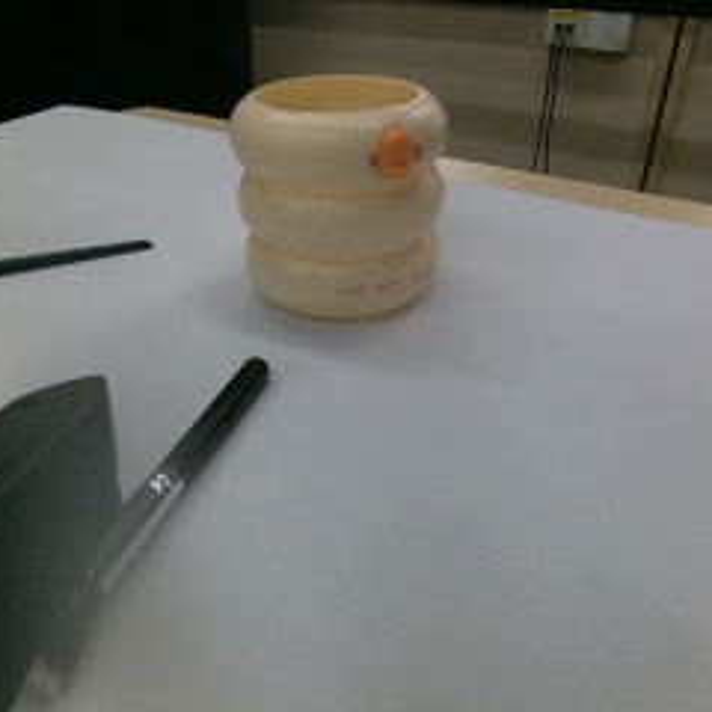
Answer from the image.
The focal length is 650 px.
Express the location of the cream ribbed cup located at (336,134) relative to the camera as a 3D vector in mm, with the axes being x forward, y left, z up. 265, 14, 90
